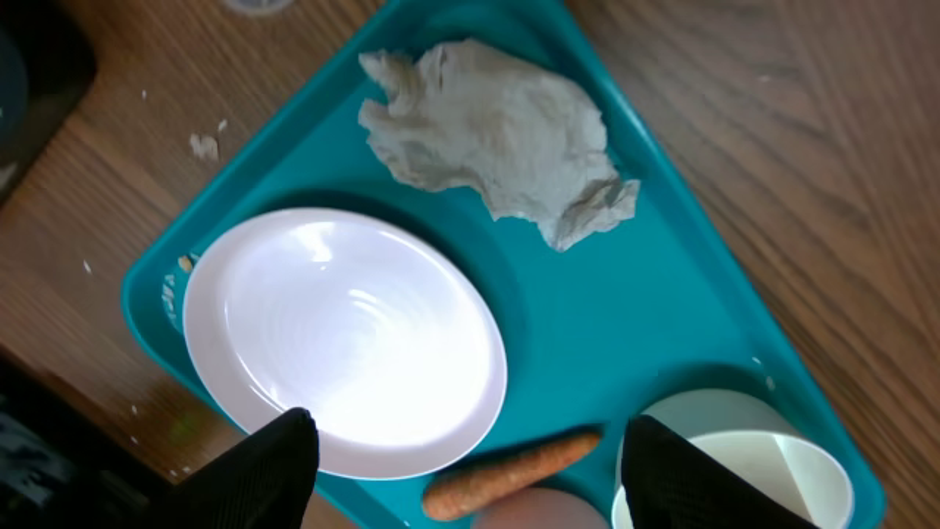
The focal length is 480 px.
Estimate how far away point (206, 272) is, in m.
0.249
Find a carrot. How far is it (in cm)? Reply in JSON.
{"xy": [475, 485], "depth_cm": 30.0}
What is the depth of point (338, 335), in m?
0.281
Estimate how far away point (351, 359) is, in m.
0.289
